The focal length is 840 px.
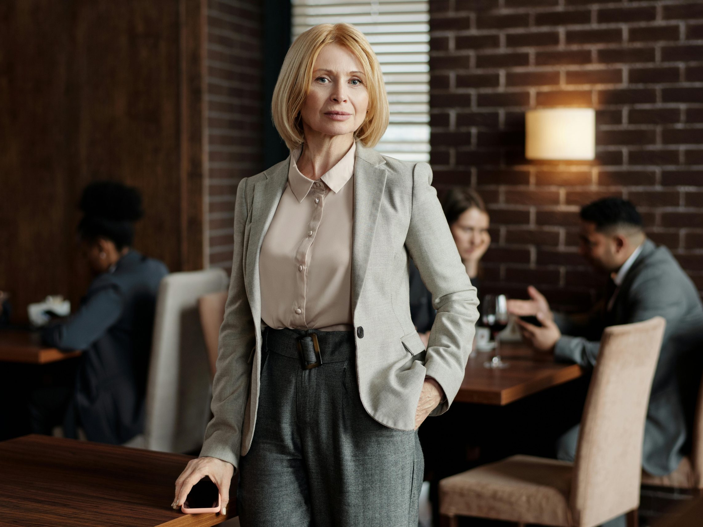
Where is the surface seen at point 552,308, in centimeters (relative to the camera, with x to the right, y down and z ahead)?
(90, 20, 376)

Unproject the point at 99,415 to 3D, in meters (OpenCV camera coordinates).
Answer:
(-0.96, 0.58, 3.18)

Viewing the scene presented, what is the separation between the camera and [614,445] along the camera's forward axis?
2.53m

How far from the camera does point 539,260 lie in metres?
3.77

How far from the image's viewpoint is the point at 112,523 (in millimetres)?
1386

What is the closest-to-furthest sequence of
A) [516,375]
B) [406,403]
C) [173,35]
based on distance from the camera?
[406,403], [516,375], [173,35]

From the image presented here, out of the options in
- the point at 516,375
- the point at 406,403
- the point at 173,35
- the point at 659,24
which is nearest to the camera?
the point at 406,403

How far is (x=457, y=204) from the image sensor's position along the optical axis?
3528 millimetres

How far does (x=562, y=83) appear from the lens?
3.68 metres

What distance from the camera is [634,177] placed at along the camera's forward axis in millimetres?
3571

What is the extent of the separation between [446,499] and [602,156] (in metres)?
1.74

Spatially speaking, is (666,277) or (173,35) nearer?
(666,277)

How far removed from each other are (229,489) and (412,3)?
3.22m

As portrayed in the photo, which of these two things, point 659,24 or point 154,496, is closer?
point 154,496

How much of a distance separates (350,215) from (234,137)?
3091 millimetres

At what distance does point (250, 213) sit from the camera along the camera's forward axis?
1.60 m

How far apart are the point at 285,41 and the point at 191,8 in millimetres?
635

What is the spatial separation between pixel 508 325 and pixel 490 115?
1.13 meters

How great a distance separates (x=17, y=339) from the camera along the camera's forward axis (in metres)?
3.41

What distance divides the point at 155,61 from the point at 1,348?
1.78 metres

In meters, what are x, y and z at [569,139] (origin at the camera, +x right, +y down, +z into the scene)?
(0.91, -0.52, 3.49)

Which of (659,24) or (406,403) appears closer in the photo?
(406,403)

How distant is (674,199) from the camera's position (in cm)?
350
